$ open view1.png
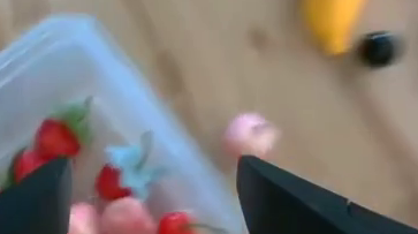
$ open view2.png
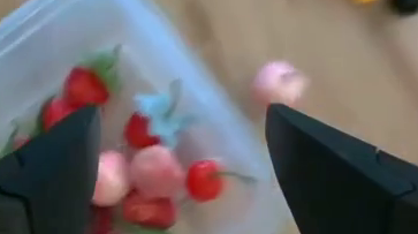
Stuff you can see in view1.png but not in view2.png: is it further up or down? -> Up
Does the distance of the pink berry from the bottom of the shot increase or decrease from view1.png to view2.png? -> Increase
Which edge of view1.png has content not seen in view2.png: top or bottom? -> Top
